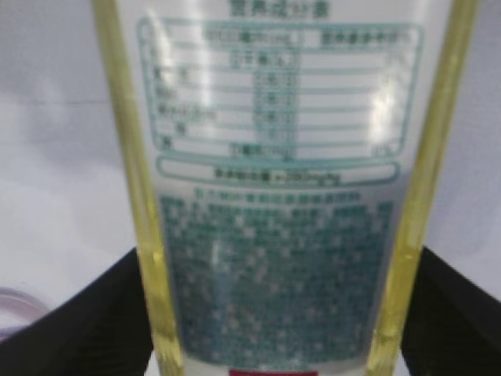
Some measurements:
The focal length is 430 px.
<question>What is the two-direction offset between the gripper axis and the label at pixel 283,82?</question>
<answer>right 0.1 cm, then up 5.9 cm</answer>
